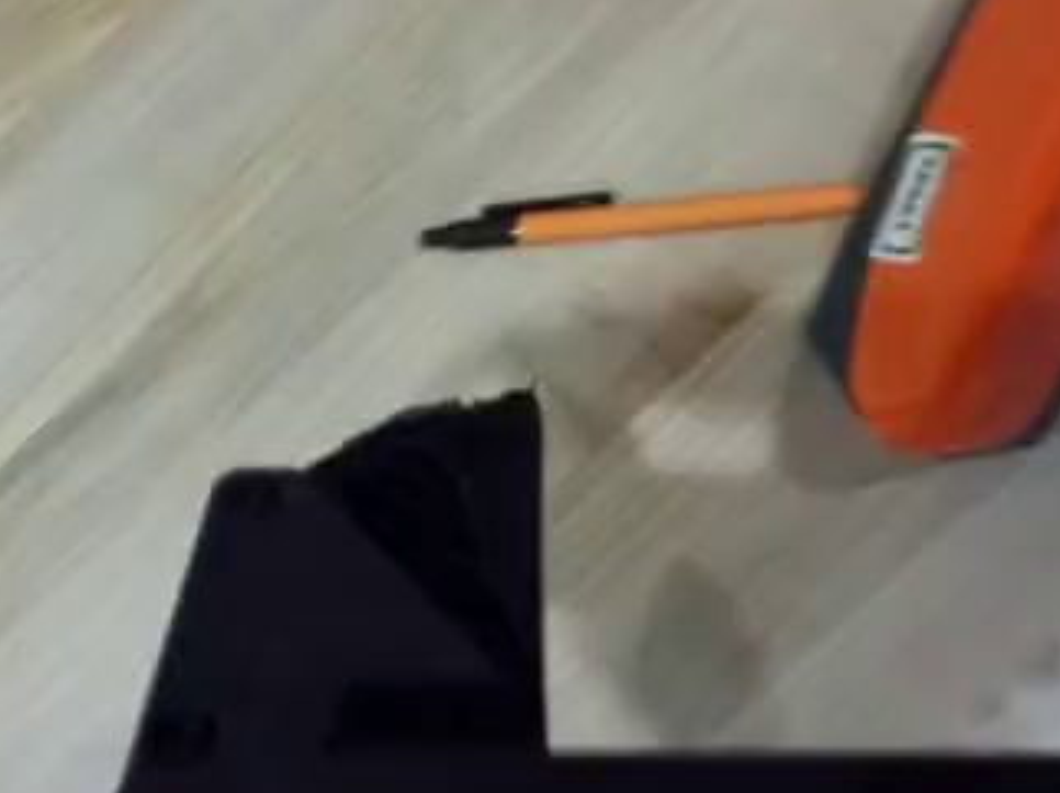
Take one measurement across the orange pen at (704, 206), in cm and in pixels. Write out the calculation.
Real size ≈ 14.3 cm
Edge pixels: (422, 232), (861, 192)
Size in pixels = √((861 - 422)² + (232 - 192)²) = 441 px
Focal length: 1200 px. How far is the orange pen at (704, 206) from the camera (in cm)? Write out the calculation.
Depth = focal length · real size / size in pixels = 1200 · 14.3 / 441 = 38.9 cm
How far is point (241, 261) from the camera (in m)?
0.414
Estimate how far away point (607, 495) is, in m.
0.388
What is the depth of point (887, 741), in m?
0.369
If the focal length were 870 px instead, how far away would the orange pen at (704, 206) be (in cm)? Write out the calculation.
Depth = focal length · real size / size in pixels = 870 · 14.3 / 441 = 28.2 cm
